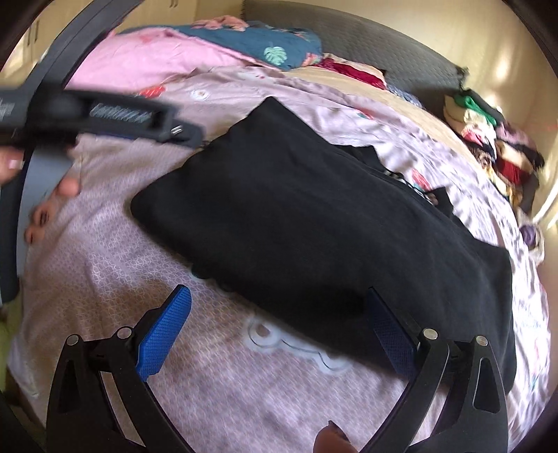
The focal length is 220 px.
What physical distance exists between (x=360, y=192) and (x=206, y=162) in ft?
0.451

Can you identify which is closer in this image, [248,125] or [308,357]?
[308,357]

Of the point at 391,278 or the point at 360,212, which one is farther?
the point at 360,212

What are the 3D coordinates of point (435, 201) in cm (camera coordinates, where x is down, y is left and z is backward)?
(-3.6, -21.5, -23.1)

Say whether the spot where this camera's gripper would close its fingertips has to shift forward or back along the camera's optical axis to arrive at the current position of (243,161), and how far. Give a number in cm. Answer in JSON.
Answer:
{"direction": "forward", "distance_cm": 4.6}

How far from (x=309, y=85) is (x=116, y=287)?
0.539 meters

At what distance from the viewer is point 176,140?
0.117 m

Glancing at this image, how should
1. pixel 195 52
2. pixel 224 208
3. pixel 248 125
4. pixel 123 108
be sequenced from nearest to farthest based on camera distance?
1. pixel 123 108
2. pixel 224 208
3. pixel 248 125
4. pixel 195 52

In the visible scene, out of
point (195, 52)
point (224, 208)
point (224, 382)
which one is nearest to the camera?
point (224, 382)

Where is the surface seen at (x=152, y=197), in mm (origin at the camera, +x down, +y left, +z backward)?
(-23, 95, -142)

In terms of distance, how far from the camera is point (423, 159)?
0.368m

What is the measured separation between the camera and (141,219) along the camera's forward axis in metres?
0.139

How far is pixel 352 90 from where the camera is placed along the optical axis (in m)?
0.756

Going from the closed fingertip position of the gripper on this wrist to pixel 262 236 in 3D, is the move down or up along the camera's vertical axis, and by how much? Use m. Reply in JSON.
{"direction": "up", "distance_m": 0.032}

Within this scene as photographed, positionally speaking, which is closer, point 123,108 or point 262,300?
point 123,108

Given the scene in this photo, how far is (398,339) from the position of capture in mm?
70

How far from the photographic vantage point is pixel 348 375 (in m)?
0.104

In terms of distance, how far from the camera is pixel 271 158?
0.608 feet

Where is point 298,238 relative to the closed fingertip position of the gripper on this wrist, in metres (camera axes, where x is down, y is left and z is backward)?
(-0.030, -0.012, -0.005)

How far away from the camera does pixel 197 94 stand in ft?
1.065

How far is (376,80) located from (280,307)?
165.7 cm

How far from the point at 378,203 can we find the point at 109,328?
0.228 meters

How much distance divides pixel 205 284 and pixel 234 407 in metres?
0.079

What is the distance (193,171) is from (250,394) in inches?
6.36

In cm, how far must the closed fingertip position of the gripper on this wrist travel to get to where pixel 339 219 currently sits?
6.5

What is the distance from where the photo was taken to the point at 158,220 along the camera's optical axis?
135 millimetres

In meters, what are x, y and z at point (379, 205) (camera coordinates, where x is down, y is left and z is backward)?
(-0.021, -0.091, -0.176)
